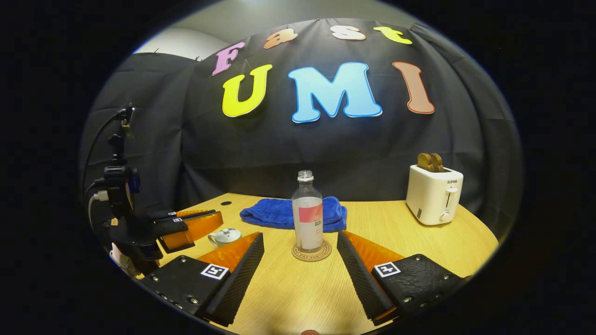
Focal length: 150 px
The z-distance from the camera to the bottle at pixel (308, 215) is 27.1 cm.
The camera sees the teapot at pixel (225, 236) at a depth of 26.6 cm.
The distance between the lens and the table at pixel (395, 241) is 27.1 cm.
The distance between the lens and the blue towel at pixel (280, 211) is 47.4 cm.
